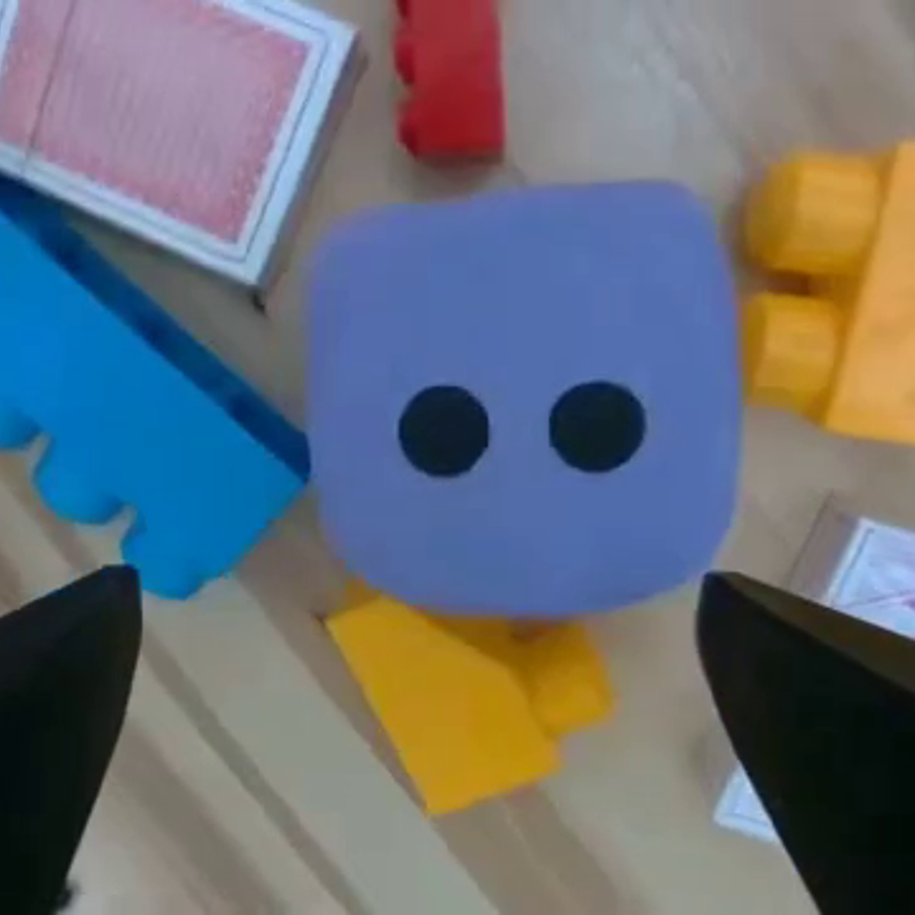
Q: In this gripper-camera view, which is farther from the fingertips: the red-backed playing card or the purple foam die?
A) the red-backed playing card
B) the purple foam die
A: A)
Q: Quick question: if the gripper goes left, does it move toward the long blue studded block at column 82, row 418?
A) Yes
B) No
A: A)
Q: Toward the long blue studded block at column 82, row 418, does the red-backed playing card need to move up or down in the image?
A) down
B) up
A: A)
